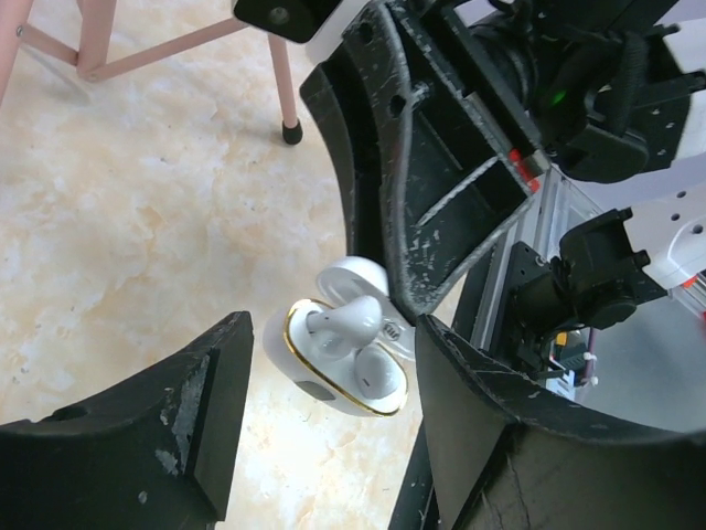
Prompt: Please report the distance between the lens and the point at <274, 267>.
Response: 398 mm

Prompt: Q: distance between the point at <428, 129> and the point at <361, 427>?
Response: 258 mm

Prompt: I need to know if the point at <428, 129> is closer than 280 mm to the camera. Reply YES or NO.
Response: YES

